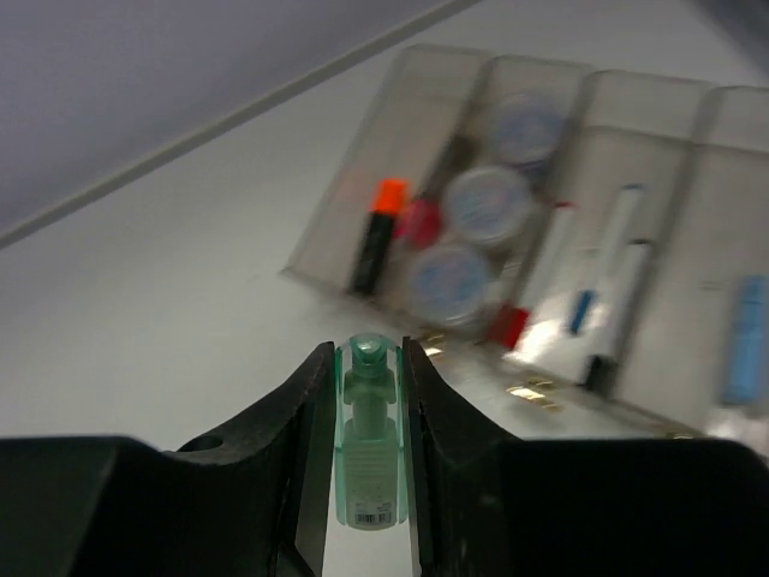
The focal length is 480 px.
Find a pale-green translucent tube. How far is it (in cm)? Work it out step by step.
Location: (367, 445)
Opposite edges: (366, 334), (372, 529)
Size in the image = √((372 - 366)² + (529 - 334)²) = 195 px
Real size ≈ 5.4 cm
Depth = focal length · real size / size in the image = 480 · 5.4 / 195 = 13.3 cm
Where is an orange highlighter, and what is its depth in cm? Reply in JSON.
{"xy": [379, 235], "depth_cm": 40.3}
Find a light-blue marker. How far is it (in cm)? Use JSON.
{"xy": [745, 337], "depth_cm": 30.2}
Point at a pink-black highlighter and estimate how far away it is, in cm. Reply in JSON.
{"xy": [421, 222], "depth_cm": 38.8}
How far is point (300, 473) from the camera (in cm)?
8.6
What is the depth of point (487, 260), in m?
0.335
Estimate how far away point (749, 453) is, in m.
0.033
